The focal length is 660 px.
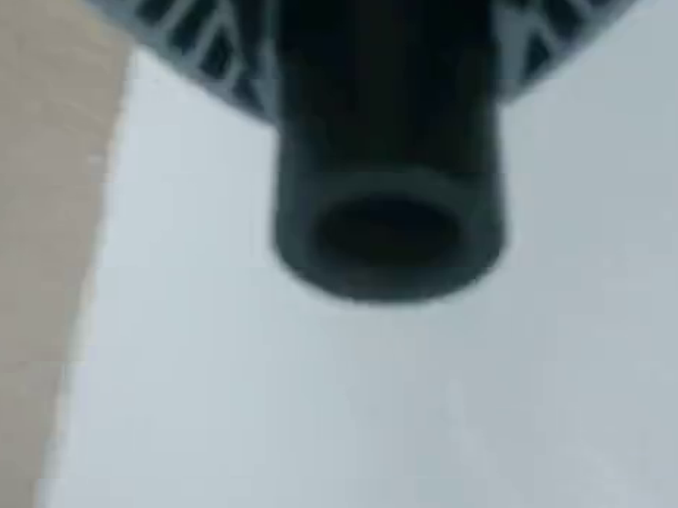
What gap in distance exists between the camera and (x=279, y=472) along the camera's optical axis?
0.256 metres

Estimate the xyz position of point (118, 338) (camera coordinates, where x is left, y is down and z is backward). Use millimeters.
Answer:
(82, 31, -246)

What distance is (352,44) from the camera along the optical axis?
84 mm

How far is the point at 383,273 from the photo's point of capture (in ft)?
0.309

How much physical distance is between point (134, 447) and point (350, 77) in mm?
195

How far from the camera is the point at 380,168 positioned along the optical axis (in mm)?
79

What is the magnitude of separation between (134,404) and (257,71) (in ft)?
0.578

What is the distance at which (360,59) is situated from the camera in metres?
0.082

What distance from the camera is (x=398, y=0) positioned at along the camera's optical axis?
84 mm

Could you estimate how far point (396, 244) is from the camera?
0.306 ft

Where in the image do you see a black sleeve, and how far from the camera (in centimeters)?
(389, 162), 7.9 centimeters

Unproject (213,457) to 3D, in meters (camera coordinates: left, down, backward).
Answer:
(0.046, 0.074, -0.248)

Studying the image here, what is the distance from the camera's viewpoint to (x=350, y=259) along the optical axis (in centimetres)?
9.3
